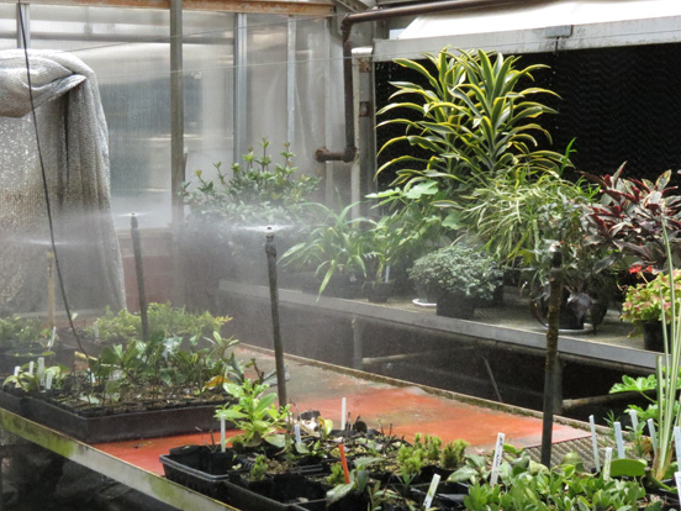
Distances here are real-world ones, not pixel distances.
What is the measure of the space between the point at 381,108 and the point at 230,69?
0.48 m

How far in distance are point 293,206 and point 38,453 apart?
119cm

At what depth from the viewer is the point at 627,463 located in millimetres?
1560

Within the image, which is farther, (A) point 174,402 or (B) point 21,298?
(B) point 21,298

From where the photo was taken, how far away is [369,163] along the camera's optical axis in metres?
1.80

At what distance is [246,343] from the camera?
2.21m

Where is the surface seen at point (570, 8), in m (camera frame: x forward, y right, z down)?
(1.40, 0.31, -0.34)

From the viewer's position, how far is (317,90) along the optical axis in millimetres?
1867

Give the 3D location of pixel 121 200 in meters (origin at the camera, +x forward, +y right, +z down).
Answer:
(2.41, -0.51, -0.13)

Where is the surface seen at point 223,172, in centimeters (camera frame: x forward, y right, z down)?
(214, -24, -17)

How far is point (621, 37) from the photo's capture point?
4.49 feet

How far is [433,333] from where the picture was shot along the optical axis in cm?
176

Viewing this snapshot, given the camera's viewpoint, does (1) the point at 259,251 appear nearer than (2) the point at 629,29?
No

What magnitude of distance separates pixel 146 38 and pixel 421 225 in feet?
3.18

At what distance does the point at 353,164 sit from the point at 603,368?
58 centimetres

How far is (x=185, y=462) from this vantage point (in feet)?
6.30

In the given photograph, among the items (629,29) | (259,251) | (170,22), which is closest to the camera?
(629,29)

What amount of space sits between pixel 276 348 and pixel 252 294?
0.48 ft

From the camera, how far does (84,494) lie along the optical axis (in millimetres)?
2656

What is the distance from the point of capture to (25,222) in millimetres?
2633

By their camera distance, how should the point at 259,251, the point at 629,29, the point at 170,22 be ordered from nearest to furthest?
the point at 629,29
the point at 259,251
the point at 170,22

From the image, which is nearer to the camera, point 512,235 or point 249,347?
point 512,235

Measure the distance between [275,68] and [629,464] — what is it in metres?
0.98
